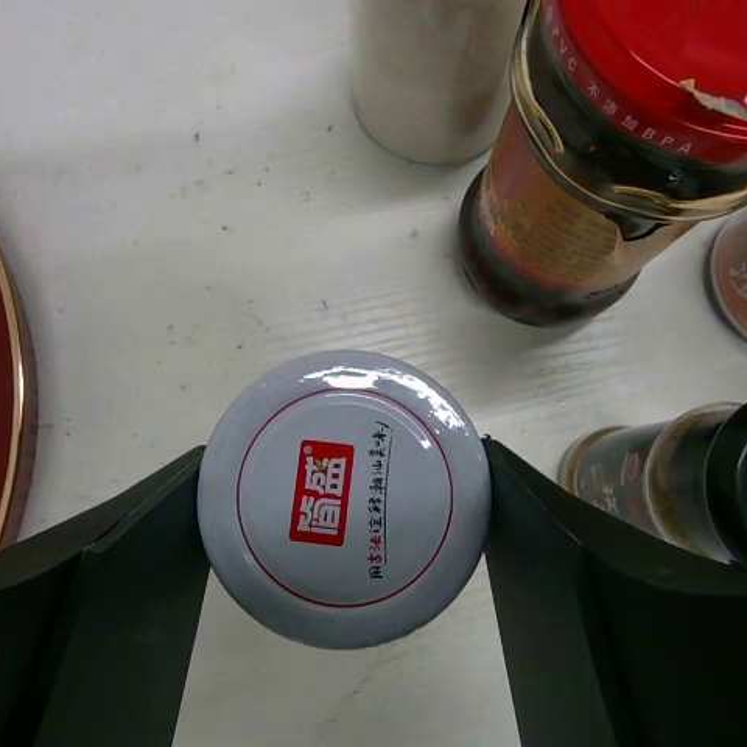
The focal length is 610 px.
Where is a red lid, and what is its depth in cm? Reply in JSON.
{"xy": [646, 125], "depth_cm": 10.2}
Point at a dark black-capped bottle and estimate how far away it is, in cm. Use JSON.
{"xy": [739, 483], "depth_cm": 11.5}
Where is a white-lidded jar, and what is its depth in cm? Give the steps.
Location: (344, 495)
Opposite edges: (343, 352), (343, 648)
Size in the image = 648 - 352 = 296 px
Physical size: about 5.8 cm
Depth = focal length * physical size / size in the image = 610 * 5.8 / 296 = 12.0 cm
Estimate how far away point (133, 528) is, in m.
0.094
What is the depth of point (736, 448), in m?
0.117
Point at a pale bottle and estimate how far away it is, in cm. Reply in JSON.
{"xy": [428, 78], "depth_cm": 18.8}
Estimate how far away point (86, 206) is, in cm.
23.7
